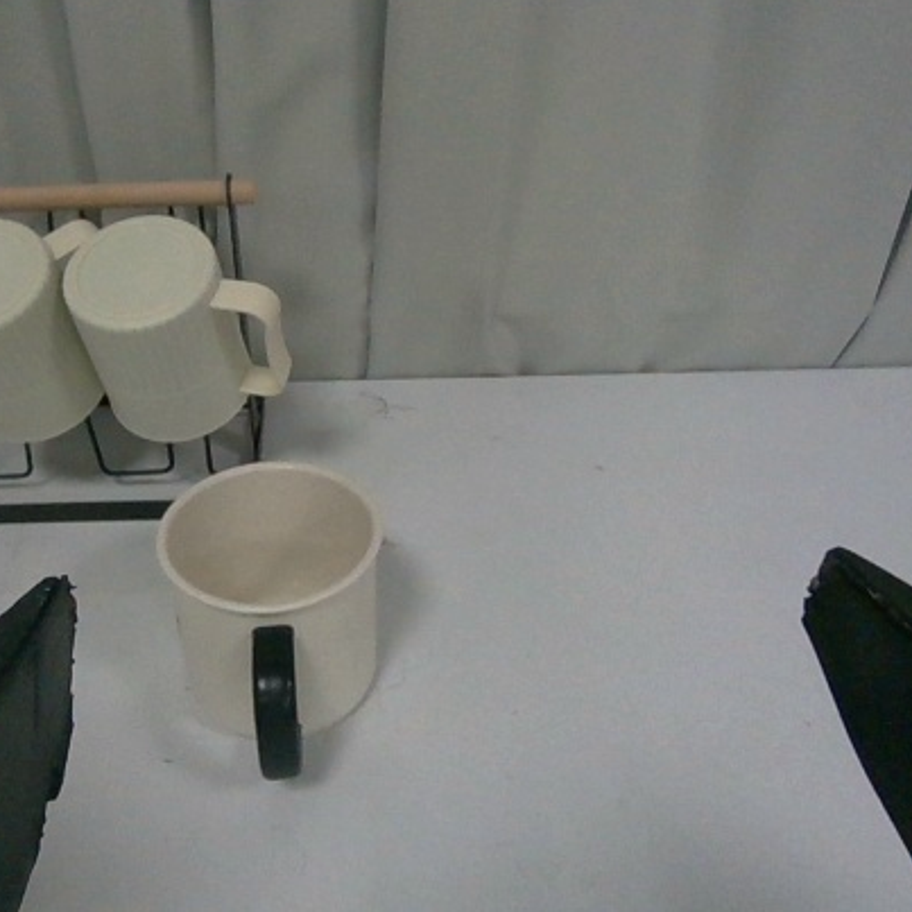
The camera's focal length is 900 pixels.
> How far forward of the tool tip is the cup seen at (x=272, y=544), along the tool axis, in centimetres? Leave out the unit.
26.4
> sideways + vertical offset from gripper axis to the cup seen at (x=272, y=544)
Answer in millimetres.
left by 37, then down by 219
